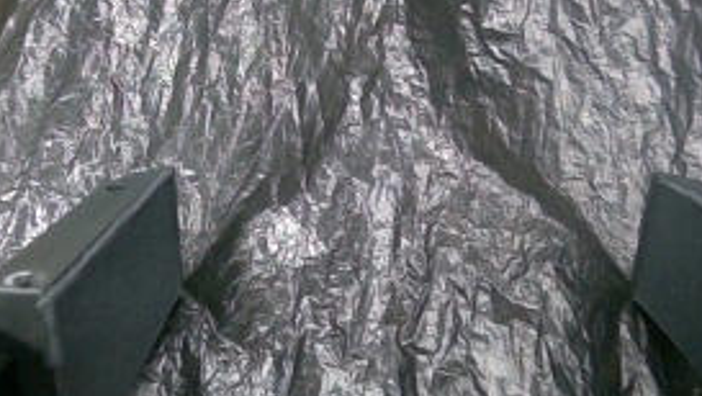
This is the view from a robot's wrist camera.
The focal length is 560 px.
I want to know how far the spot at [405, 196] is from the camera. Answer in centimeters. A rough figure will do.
11 centimeters
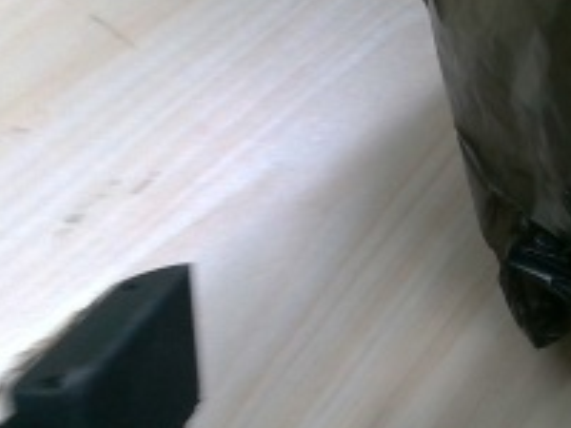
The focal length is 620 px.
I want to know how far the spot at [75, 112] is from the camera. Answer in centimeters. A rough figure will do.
19 centimeters
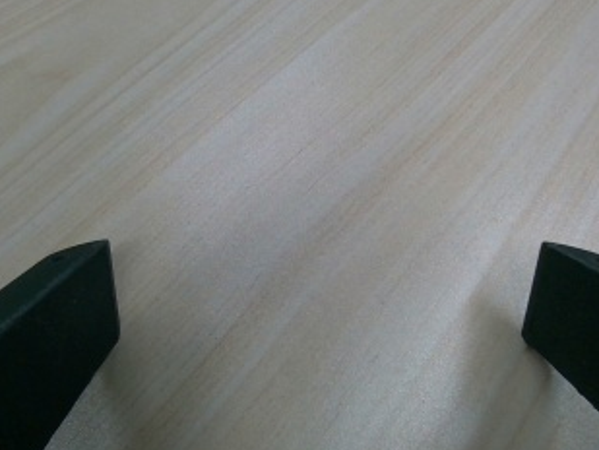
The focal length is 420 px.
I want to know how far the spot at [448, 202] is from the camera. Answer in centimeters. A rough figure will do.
11 centimeters
